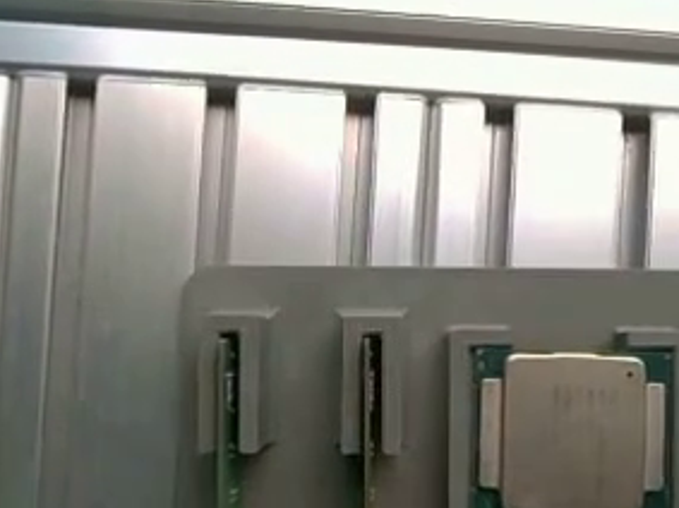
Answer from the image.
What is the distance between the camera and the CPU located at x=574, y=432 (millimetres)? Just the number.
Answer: 242
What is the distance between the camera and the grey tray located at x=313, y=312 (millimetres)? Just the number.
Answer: 262
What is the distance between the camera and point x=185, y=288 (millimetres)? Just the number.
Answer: 265
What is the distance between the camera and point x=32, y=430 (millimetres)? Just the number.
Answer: 266
